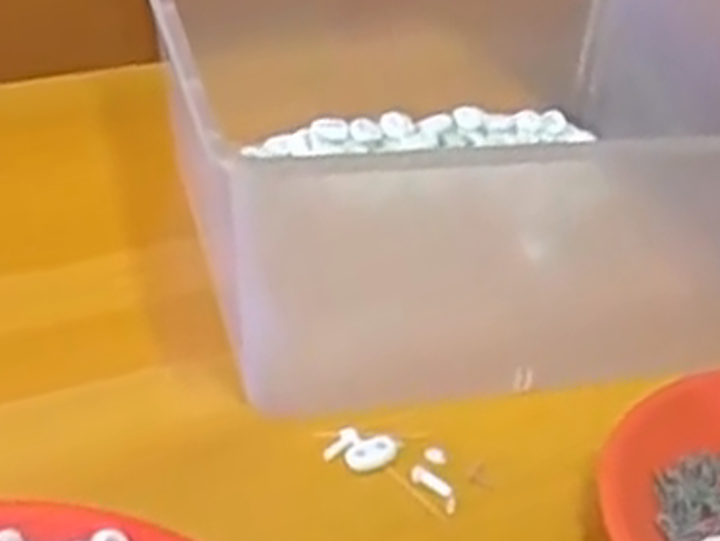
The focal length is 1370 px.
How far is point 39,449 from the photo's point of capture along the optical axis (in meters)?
0.617

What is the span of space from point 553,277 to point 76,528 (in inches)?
10.87

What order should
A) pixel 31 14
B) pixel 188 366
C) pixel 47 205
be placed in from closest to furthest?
pixel 188 366 → pixel 47 205 → pixel 31 14

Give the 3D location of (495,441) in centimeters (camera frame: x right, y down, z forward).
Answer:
(6.0, 7.6, 60.8)

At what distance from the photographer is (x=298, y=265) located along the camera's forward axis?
637 mm

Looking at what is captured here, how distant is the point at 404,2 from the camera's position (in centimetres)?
78.8

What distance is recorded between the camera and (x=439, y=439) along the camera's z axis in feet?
1.989

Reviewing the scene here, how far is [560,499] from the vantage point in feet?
1.884

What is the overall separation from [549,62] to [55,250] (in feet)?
1.027

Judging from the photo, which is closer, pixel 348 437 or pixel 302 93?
pixel 348 437

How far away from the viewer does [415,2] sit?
0.789 metres

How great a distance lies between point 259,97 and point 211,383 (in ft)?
0.689

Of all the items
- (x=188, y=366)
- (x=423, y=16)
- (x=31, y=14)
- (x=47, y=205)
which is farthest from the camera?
(x=31, y=14)

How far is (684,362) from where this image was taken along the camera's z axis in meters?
0.671

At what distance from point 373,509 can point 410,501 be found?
0.62 inches

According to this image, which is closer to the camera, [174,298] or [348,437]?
[348,437]

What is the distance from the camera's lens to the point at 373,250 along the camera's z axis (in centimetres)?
65.5

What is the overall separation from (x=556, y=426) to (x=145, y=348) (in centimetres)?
19.6

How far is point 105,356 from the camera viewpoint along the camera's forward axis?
652 millimetres

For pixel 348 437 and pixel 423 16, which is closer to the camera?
pixel 348 437

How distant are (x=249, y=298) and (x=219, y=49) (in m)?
0.201

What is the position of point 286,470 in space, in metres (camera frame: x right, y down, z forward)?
(-0.031, 0.086, 0.595)

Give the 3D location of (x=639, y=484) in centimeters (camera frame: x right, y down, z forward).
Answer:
(11.6, 8.9, 56.4)
